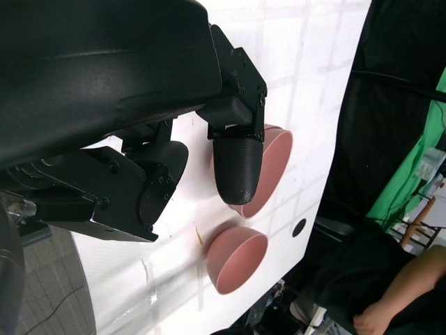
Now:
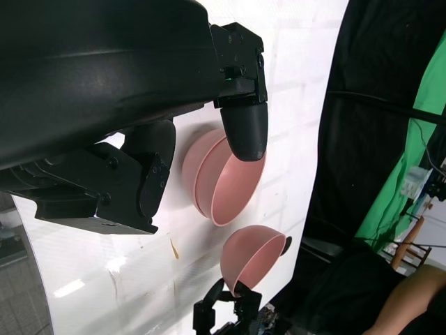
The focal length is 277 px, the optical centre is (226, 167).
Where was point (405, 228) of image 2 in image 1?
[414, 206]
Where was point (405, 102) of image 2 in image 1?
[428, 83]
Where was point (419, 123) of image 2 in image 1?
[440, 106]
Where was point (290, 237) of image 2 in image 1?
[304, 219]
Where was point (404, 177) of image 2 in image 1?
[420, 159]
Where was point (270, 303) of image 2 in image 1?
[282, 279]
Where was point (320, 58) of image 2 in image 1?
[346, 42]
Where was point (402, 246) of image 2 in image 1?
[412, 226]
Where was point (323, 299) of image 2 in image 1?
[332, 276]
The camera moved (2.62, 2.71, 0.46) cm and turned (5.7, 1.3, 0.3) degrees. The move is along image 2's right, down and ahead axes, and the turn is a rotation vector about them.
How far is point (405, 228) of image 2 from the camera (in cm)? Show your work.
Same point in image 1: (414, 206)
Lens distortion: small
Corrected for the turn = (414, 206) rotated by (-5.7, -1.3, -0.3) degrees = (409, 233)
Parallax in y = 233 - 228 = 5 px, too small to triangulate
Depth by eye ~ 137.7 cm
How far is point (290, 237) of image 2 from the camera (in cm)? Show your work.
Same point in image 1: (304, 219)
Lens distortion: small
Corrected for the turn = (304, 219) rotated by (-5.7, -1.3, -0.3) degrees = (299, 247)
Parallax in y = 247 - 237 = 10 px
Pixels from centre = 247 - 167 = 80 px
Depth = (focal length * move down - pixels from centre * move ahead) / parallax = (277 * 2.71 - 80 * 0.46) / 10 = (750.67 - 36.8) / 10 = 713.87 / 10 = 71.4 cm
